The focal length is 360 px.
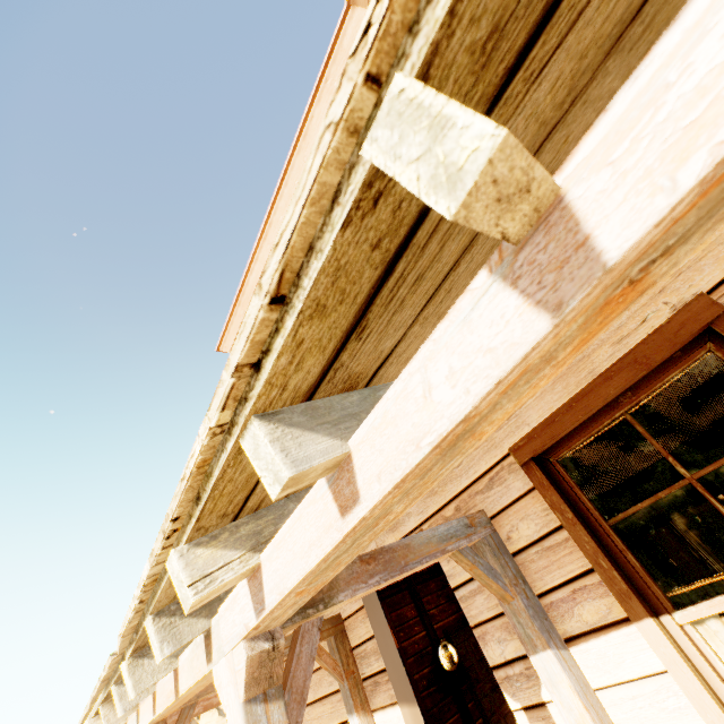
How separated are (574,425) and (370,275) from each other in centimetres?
219

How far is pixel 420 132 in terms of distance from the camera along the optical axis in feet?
1.45

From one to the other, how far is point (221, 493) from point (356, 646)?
381cm

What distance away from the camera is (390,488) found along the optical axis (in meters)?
0.80

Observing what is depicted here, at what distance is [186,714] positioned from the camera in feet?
9.79

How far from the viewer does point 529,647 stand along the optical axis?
7.48 feet

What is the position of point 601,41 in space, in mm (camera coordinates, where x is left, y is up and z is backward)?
(-419, 561, -633)

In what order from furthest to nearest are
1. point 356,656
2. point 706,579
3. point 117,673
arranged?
point 356,656 > point 117,673 > point 706,579

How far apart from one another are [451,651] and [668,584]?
425cm

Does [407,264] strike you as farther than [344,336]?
No

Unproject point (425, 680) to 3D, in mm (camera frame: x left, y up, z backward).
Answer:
(-1156, -5759, -6547)

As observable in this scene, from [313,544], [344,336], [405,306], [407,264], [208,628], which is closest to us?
[407,264]

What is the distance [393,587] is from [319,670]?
3.43m

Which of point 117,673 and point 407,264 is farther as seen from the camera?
point 117,673

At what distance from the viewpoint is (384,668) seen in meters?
3.50

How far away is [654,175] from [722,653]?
2738 millimetres

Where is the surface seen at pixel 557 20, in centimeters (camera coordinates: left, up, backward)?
(-29, 51, -54)

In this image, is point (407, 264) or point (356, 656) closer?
point (407, 264)

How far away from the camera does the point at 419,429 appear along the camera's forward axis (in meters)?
0.75

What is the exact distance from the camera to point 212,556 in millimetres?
1229

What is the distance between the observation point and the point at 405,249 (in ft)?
2.42

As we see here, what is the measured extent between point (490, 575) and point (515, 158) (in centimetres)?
269

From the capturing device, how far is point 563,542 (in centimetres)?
233
